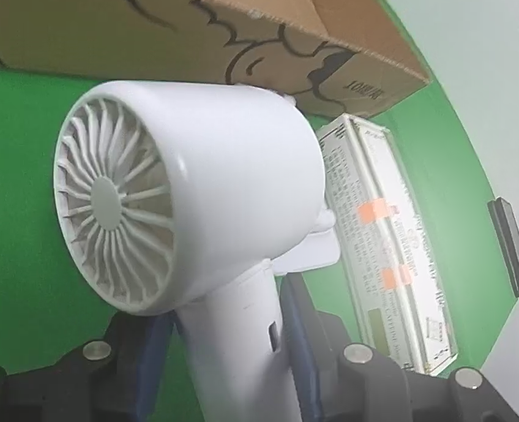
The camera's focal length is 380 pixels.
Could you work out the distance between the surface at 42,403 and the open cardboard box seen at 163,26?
147 mm
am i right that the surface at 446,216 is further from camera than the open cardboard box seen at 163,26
Yes
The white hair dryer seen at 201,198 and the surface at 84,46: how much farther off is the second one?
70 mm
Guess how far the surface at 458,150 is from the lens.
514 mm
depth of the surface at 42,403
61 mm
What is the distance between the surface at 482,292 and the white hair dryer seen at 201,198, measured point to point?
418 mm
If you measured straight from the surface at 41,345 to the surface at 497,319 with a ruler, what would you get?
470 mm
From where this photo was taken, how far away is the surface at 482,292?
374 mm
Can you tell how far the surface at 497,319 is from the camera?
384 mm
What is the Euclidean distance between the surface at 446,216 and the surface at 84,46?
373 mm
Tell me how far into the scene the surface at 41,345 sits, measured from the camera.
110 mm
